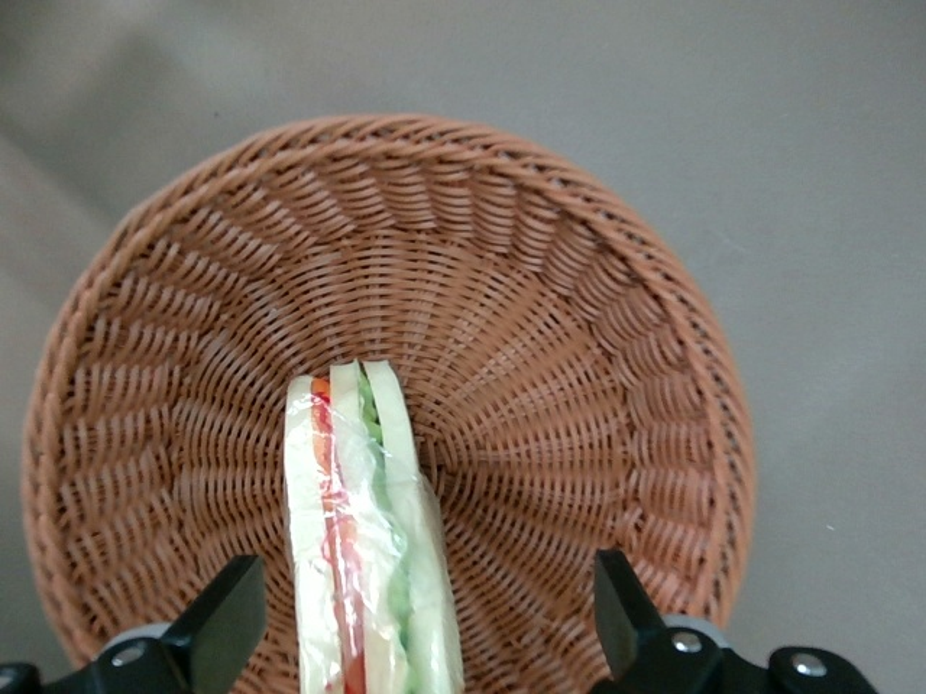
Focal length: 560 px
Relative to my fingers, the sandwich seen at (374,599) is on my left.
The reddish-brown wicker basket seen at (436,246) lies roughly 13.4 centimeters from the fingertips.
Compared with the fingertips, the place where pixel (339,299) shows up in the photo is higher.
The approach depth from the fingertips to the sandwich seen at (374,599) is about 1.4 centimeters.
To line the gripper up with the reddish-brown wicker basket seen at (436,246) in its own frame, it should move 0.1 centimeters to the left and 8.5 centimeters up.
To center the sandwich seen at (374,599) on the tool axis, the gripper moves 1.8 centimeters to the left and 3.0 centimeters down.
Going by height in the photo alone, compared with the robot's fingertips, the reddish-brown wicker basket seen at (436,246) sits higher.
